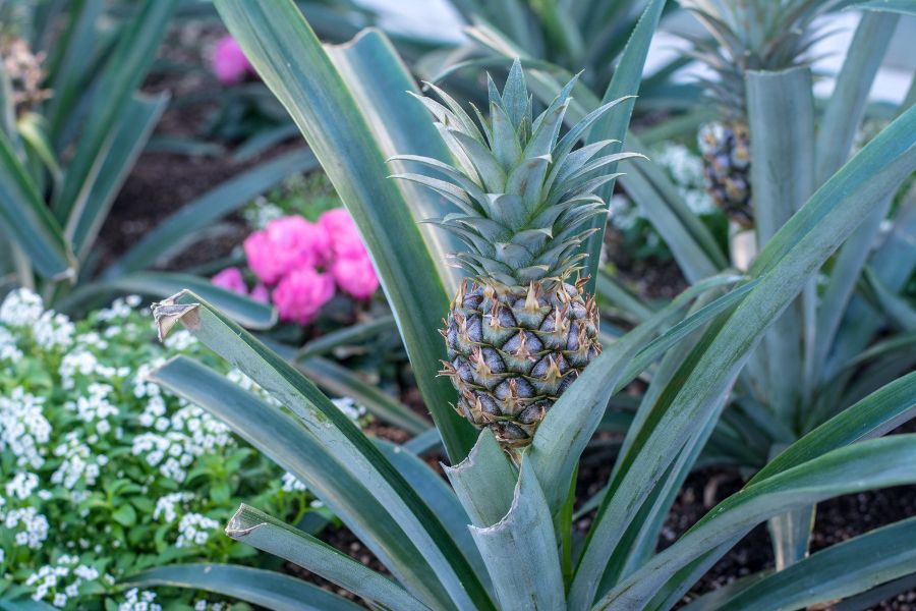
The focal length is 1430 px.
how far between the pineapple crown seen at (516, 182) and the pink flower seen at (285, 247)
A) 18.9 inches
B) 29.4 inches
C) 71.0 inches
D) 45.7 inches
A)
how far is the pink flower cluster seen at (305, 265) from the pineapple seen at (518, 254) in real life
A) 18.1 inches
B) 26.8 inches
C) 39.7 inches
A)
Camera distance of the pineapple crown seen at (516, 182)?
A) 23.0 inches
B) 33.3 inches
B)
